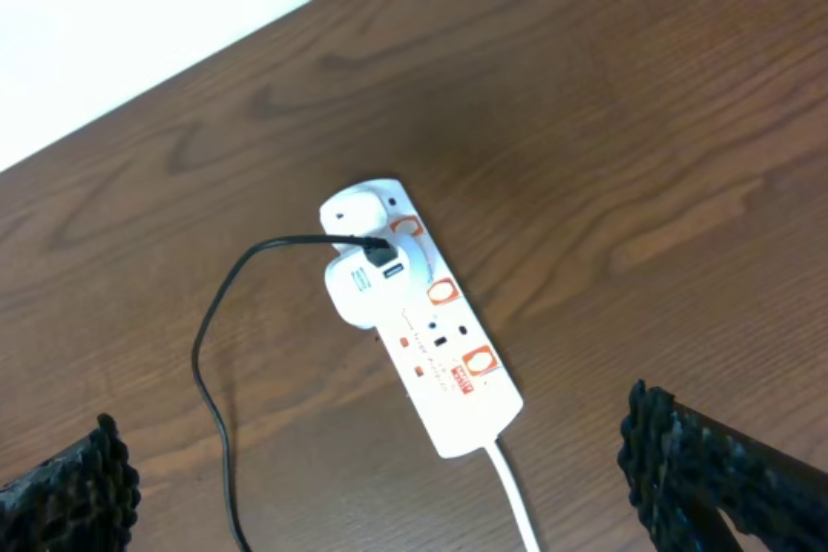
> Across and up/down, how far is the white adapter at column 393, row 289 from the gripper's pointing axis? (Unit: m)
Shift 0.020 m to the right and 0.071 m down.
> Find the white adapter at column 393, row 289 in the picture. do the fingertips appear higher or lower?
In the picture, the fingertips appear lower than the white adapter at column 393, row 289.
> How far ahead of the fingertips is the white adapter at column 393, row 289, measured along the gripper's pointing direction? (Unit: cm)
Around 21.6 cm forward.
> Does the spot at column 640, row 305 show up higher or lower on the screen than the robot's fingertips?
The spot at column 640, row 305 is higher in the image.
